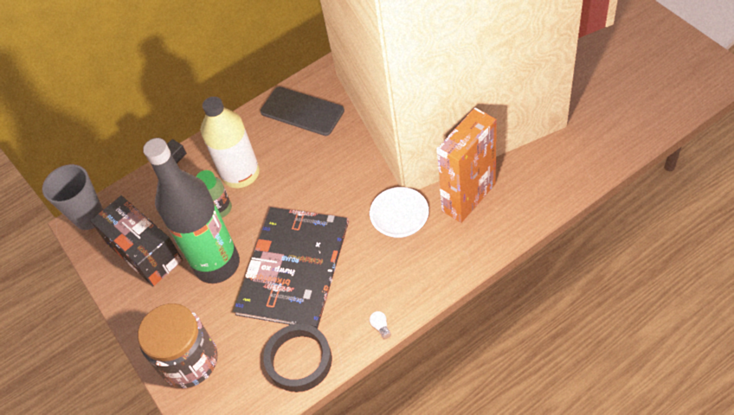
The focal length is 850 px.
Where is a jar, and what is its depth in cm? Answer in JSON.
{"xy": [177, 345], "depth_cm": 114.8}
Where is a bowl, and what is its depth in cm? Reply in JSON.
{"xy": [399, 212], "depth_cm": 134.9}
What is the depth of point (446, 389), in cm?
201.9
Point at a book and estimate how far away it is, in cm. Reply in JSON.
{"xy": [292, 267], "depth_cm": 130.6}
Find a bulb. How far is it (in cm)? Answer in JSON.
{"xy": [380, 323], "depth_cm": 122.8}
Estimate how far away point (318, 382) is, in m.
1.20
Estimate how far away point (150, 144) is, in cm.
109.6
